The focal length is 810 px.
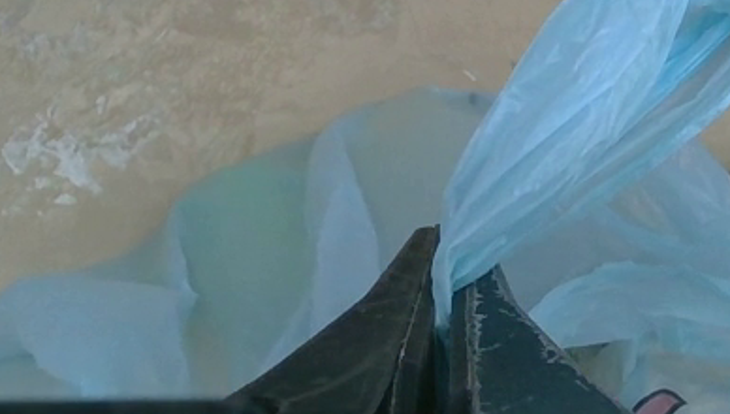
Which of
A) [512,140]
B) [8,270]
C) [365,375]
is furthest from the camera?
[8,270]

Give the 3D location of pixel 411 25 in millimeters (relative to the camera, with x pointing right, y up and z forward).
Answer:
(25, 98, 430)

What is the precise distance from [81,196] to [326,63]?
0.425 ft

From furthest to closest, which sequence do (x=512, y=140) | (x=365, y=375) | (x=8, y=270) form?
(x=8, y=270) > (x=512, y=140) > (x=365, y=375)

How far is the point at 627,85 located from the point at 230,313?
0.293 metres

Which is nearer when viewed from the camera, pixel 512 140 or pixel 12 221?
pixel 512 140

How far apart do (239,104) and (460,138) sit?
111 millimetres

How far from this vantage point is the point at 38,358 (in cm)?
36.8

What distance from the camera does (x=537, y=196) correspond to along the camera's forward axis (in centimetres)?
11.7

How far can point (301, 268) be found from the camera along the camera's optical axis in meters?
0.393

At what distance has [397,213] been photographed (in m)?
0.402

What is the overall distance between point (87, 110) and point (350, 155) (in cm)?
12.3

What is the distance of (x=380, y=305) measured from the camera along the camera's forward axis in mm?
108

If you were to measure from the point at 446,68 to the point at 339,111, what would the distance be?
0.063 m

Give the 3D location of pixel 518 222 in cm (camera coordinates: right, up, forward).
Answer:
(2.3, -0.2, 11.9)

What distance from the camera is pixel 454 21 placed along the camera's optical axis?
0.435 meters

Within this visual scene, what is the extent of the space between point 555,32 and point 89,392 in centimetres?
30.0

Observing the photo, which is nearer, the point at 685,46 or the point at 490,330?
the point at 490,330

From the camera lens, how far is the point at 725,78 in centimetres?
13.1

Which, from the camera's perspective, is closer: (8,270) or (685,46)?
(685,46)

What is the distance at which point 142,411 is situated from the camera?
3.7cm

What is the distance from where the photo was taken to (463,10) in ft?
1.433

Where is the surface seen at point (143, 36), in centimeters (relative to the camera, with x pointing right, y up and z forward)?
(-10.5, 8.3, 40.5)
